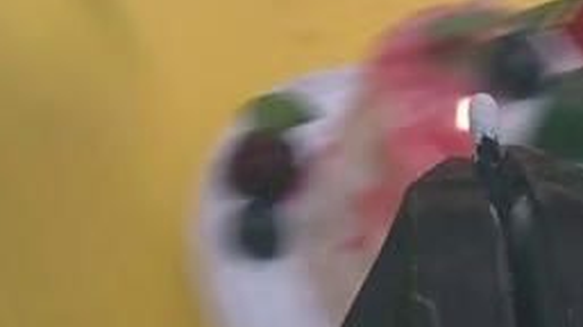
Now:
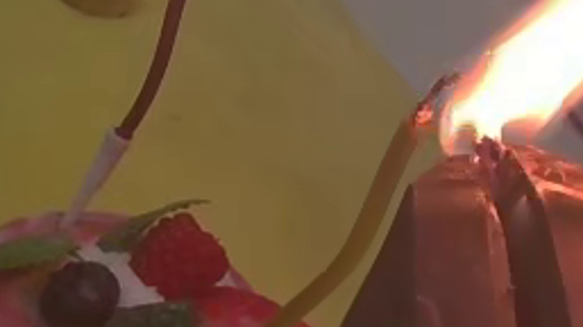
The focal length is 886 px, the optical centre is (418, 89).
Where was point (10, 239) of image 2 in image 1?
[435, 18]
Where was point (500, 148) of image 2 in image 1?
on the gripper
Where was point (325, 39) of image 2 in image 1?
out of view
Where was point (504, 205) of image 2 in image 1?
on the gripper
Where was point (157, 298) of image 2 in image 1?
out of view
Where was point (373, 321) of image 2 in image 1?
on the gripper
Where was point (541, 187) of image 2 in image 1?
on the gripper
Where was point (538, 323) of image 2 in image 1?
on the gripper
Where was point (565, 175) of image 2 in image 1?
on the gripper
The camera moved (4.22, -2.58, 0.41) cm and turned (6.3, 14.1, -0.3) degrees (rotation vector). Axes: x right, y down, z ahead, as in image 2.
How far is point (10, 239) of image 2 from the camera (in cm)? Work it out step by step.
Match in image 1: (435, 18)
Lens distortion: small
With the camera's turn undone = (435, 18) rotated by (-6.3, -14.1, 0.3) degrees = (214, 115)
Disparity in x = 214 - 10 = 204 px
Pixels from centre = 214 - 418 = -204 px
Depth = (focal length * move right - pixels from centre * move ahead) / disparity = (886 * 4.22 - (-204) * 0.41) / 204 = (3738.92 - (-83.64)) / 204 = 3822.56 / 204 = 18.7 cm
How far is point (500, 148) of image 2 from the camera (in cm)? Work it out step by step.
Match in image 1: it moves with the camera, so can't triangulate
Depth by eye ~ 9.4 cm
